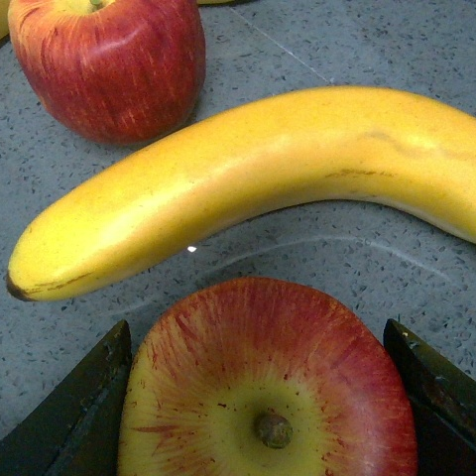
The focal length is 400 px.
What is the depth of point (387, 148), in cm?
12.9
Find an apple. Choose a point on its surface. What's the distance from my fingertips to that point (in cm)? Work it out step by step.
Where the fingertips would meet: at (248, 327), depth ≈ 10.2 cm
Apple: at (269, 388), depth ≈ 7.6 cm
Forward = object depth - fingertip depth = 7.6 - 10.2 = -2.6 cm
Right of the fingertips ≈ 0.2 cm
Down from the fingertips ≈ 0.6 cm
Straight-line distance = sqrt(forward^2 + right^2 + down^2) = sqrt((-2.6)^2 + 0.2^2 + 0.6^2) = 2.7 cm
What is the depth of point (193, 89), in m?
0.149
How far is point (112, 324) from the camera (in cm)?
14.9
